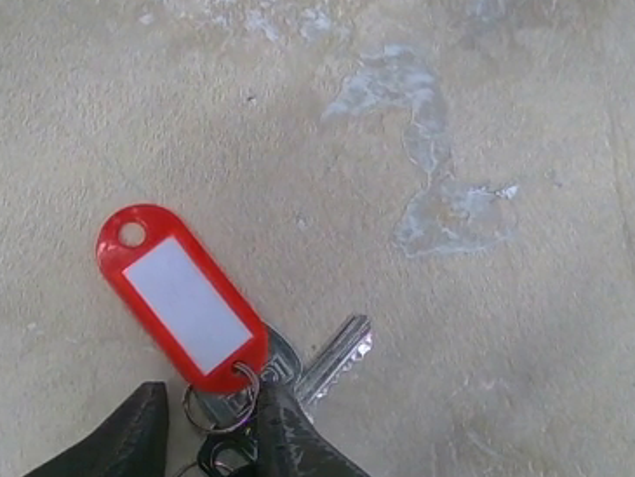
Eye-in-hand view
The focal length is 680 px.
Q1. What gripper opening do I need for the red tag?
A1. roughly 2 cm

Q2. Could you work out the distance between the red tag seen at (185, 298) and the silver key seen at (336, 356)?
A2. Just about 4 cm.

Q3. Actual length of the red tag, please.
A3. Roughly 5 cm.

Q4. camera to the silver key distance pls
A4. It's 16 cm away.

